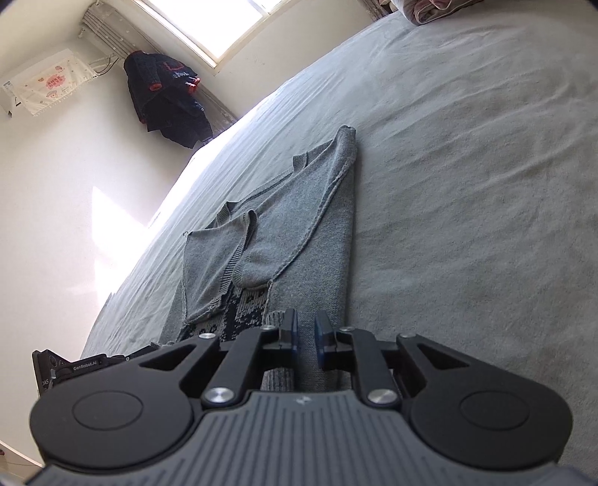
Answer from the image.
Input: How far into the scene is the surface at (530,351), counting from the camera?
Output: About 87 millimeters.
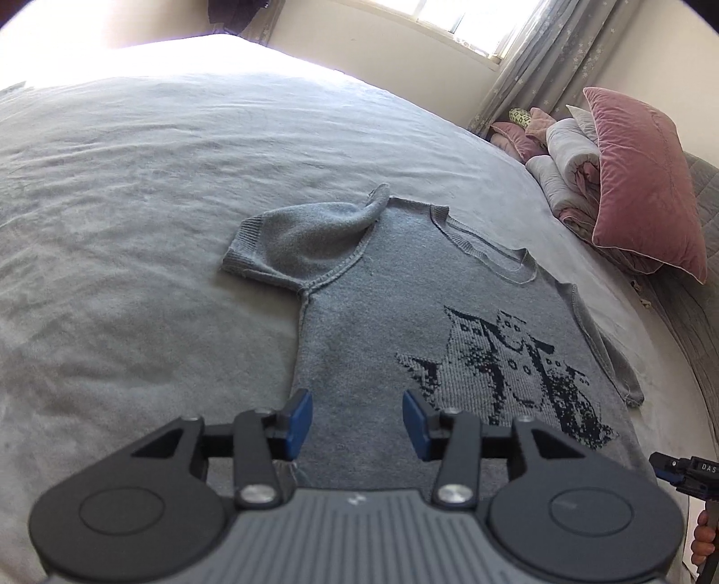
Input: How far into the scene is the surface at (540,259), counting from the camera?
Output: About 522 millimeters.
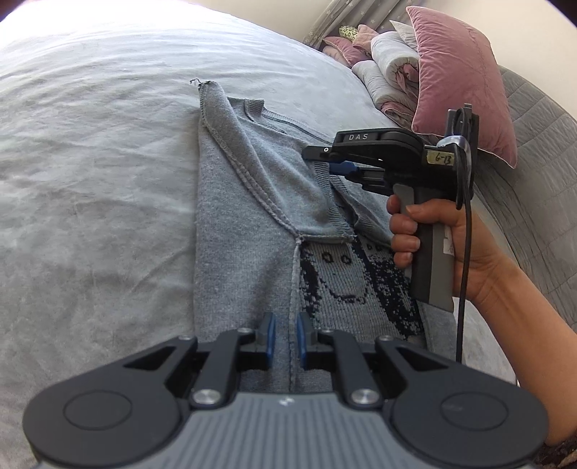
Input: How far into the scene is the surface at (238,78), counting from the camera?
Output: About 387 millimeters.
